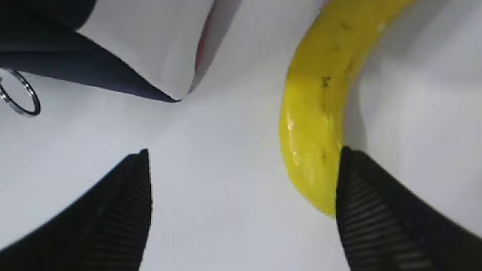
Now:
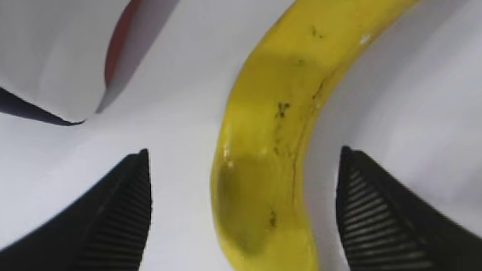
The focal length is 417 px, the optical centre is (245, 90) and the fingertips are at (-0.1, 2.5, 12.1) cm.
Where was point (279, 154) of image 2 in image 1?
[326, 111]
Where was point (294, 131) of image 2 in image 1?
[335, 96]
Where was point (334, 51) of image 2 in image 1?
[359, 38]
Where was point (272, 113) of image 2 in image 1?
[318, 84]
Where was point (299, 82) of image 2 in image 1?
[336, 61]
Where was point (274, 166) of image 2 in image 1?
[322, 120]
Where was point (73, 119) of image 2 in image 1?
[177, 98]
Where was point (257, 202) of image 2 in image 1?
[311, 144]
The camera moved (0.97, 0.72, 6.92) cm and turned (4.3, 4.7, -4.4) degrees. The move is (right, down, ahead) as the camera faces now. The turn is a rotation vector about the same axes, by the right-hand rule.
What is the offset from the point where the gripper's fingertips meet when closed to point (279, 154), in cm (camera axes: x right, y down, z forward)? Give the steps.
In image 1: (326, 111)
Lens distortion: small
Corrected for the turn = (326, 111) rotated by (-4.3, -4.7, 4.4) degrees = (288, 147)
Parallax in x = 288 - 279 = 9 px, too small to triangulate
Estimated depth ≈ 14.0 cm
Right of the camera = (x - centre x) × depth / focal length = (279 - 245) × 14.0 / 417 = 1.1 cm
Down from the camera = (y - centre y) × depth / focal length = (154 - 90) × 14.0 / 417 = 2.1 cm
Offset = (right, down, depth) - fingertips = (1.1, 2.1, 14.0) - (-0.1, 2.5, 12.1) = (1.2, -0.4, 1.9) cm
If I closed now, would that point be between the fingertips? no
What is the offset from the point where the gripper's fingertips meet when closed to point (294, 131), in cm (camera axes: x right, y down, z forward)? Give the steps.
In image 1: (335, 96)
Lens distortion: small
Corrected for the turn = (335, 96) rotated by (-4.3, -4.7, 4.4) degrees = (298, 133)
Parallax in x = 298 - 294 = 4 px, too small to triangulate
Estimated depth ≈ 14.3 cm
Right of the camera = (x - centre x) × depth / focal length = (294 - 245) × 14.3 / 417 = 1.7 cm
Down from the camera = (y - centre y) × depth / focal length = (131 - 90) × 14.3 / 417 = 1.4 cm
Offset = (right, down, depth) - fingertips = (1.7, 1.4, 14.3) - (-0.1, 2.5, 12.1) = (1.8, -1.1, 2.2) cm
If I closed now, would that point be between the fingertips? no
